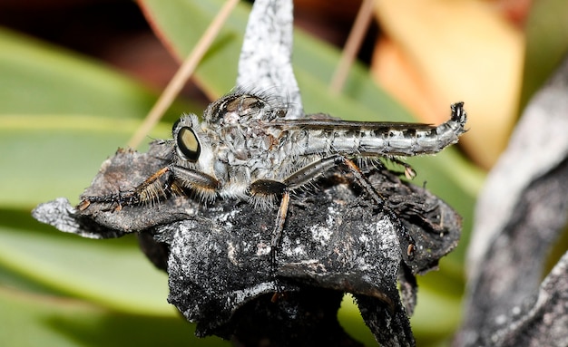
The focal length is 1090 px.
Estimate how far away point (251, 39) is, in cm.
7.4
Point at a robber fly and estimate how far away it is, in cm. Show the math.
Position in the image: (278, 155)
Edges: (82, 201), (463, 130)
Size in pixels = sqrt((463 - 82)^2 + (201 - 130)^2) = 388 px
Real size ≈ 2.4 cm
Distance from the camera = focal length * real size / size in pixels = 1090 * 2.4 / 388 = 6.7 cm
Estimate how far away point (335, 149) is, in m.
0.068
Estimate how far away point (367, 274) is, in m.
0.059
